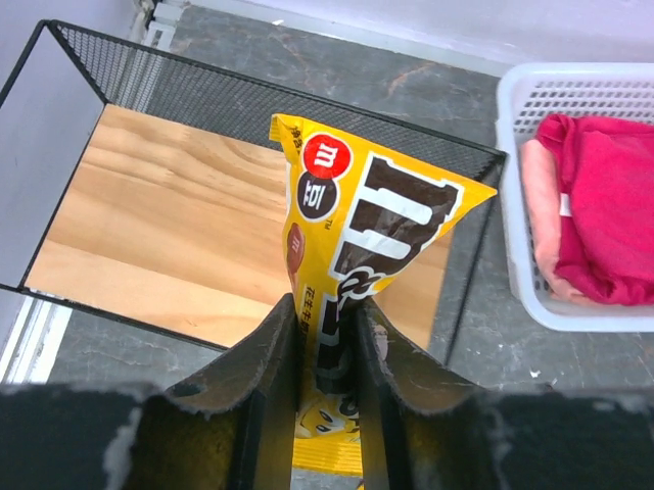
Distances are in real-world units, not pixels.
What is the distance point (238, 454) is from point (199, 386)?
22 mm

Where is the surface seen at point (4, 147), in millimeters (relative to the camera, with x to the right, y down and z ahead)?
(-316, -95, 432)

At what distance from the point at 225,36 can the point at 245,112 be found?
12.46 inches

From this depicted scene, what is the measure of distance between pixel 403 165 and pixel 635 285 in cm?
43.1

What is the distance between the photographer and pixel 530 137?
1.686 ft

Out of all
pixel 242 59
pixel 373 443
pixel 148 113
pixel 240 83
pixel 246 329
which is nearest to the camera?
pixel 373 443

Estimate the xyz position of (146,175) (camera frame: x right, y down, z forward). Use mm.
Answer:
(-136, -53, 334)

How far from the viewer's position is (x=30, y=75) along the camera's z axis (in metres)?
0.440

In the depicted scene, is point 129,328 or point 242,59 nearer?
point 129,328

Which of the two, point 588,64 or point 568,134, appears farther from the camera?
point 568,134

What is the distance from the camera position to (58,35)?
11.05 inches

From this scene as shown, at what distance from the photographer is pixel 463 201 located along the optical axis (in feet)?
0.370

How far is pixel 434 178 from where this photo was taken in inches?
4.34

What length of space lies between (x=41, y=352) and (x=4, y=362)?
4.7cm

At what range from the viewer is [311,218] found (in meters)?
0.115

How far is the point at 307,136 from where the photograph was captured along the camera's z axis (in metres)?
0.111

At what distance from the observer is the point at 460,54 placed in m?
0.558
